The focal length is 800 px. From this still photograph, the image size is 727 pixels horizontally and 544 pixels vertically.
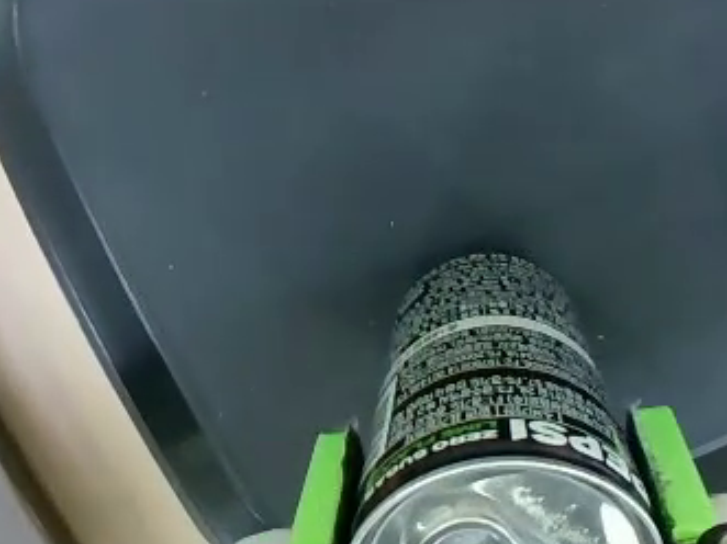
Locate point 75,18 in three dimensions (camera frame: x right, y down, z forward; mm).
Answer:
(-87, -74, 219)

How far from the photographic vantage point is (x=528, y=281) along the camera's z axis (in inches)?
7.00

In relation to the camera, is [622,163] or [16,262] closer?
[622,163]

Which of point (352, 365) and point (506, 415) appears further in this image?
point (352, 365)

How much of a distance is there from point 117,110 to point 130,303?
0.060 metres

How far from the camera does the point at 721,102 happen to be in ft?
0.651

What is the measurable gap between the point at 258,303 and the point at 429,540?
13.4 centimetres

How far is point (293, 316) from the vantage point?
0.235m

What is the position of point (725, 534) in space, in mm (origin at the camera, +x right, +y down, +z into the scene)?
(52, 39, 103)

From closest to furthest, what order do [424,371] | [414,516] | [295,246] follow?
[414,516]
[424,371]
[295,246]

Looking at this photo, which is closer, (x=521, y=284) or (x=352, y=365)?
(x=521, y=284)

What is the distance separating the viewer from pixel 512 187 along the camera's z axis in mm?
215

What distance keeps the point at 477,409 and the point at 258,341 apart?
12.4 centimetres

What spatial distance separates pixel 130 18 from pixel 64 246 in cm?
7.3

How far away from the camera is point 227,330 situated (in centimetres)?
24.0

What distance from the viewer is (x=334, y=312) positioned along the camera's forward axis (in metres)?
0.233

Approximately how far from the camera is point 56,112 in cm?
22.8

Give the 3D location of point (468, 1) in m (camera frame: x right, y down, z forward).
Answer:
(0.027, -0.072, 0.202)

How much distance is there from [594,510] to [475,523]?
1.7 centimetres

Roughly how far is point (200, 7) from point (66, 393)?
13.6cm

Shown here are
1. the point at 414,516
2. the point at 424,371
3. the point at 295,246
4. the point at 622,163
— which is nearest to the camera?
the point at 414,516

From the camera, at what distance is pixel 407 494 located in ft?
0.368

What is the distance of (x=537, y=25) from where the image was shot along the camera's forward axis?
201mm
